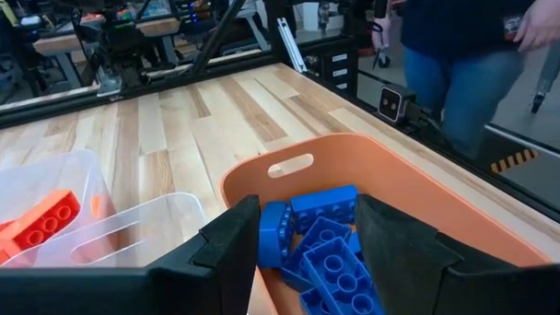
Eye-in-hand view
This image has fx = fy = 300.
**Question:** Please report the distance between the lens and the orange tray near (351, 155).
**Answer:** 288 millimetres

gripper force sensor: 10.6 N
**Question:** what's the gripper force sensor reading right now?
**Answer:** the gripper force sensor reads 10.6 N.

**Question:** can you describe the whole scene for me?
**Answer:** a dark gripper is reaching over an orange bin holding blue toy blocks, on a light wooden tabletop. to the left there's a clear plastic bin with a red block in it. a person in jeans stands on the far side of the table, and there's more equipment in the background.

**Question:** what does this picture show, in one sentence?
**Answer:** a robot gripper's view of a wooden table with an orange bin of blue toy blocks and a clear bin with a red block in it.

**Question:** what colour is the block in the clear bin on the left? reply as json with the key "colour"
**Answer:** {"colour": "red"}

